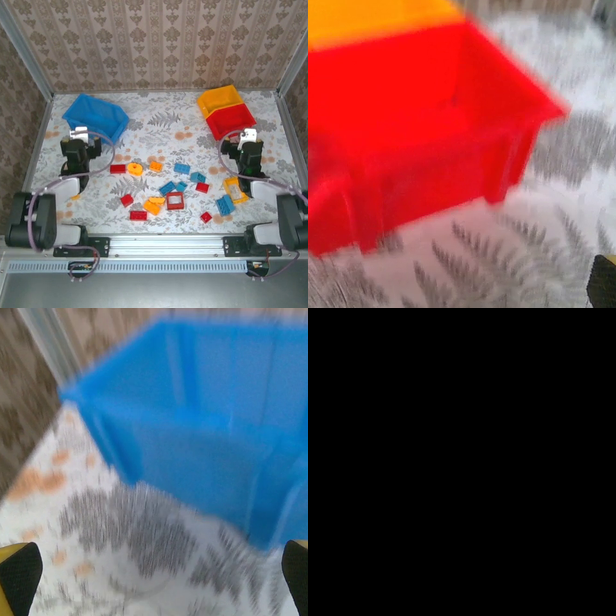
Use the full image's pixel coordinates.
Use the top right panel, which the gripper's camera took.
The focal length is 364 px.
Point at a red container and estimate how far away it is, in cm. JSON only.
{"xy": [398, 129], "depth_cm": 29.8}
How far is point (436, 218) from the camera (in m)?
0.240
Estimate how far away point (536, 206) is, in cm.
24.8
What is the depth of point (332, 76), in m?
0.260
